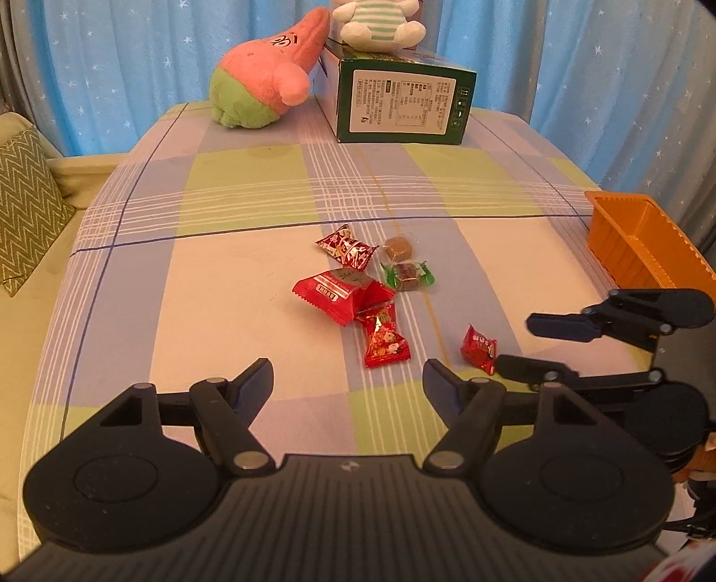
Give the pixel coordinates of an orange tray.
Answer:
[645,244]

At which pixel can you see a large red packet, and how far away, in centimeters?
[342, 295], 23.0 centimeters

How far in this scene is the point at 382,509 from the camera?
0.156 ft

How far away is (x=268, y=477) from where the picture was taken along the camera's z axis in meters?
0.06

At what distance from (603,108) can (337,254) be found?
34.52 inches

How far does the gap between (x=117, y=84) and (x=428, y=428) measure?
3.835 feet

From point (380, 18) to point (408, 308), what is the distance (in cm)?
38.3

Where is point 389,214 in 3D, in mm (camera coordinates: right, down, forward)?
(43, -73, 350)

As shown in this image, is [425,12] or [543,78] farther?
[543,78]

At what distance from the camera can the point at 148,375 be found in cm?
21.1

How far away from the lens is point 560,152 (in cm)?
55.4

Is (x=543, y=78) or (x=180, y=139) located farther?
(x=543, y=78)

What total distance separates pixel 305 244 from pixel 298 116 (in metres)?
0.32

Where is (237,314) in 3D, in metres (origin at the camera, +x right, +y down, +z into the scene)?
(-0.088, 0.024, 0.255)

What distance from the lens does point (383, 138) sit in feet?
1.50

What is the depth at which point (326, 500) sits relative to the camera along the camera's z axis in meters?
0.05

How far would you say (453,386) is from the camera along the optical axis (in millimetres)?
105

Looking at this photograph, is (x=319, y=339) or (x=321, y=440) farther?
(x=319, y=339)

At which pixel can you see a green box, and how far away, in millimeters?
(402, 104), 422 millimeters

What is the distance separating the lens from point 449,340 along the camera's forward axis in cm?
25.6
